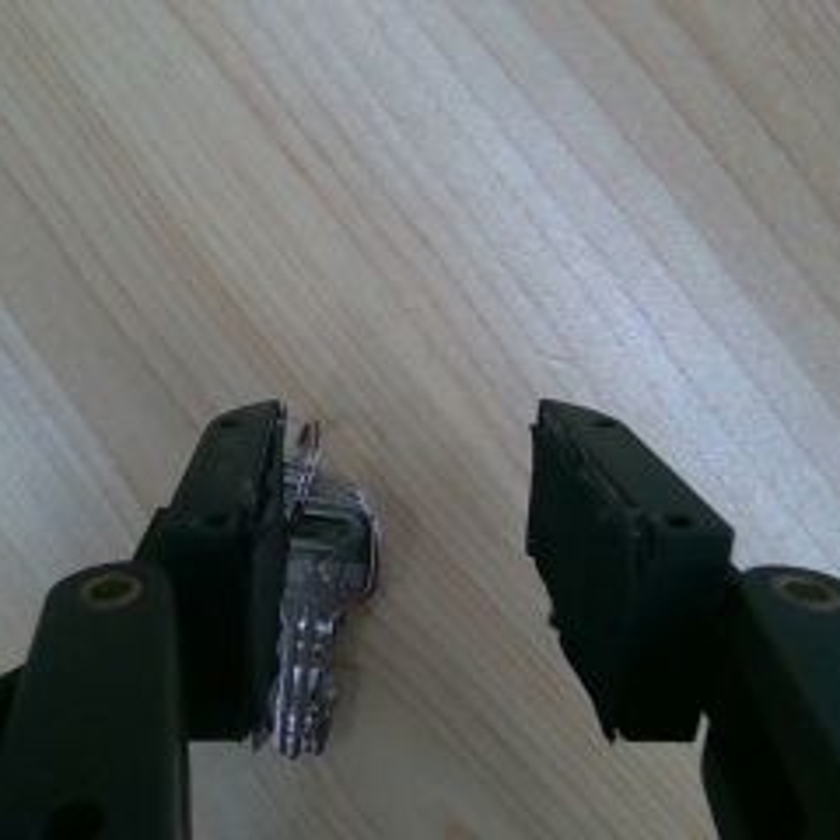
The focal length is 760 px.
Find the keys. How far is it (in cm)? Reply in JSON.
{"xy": [320, 607], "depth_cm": 14.5}
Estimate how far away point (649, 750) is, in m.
0.15
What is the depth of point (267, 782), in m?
0.16
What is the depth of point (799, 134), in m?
0.14
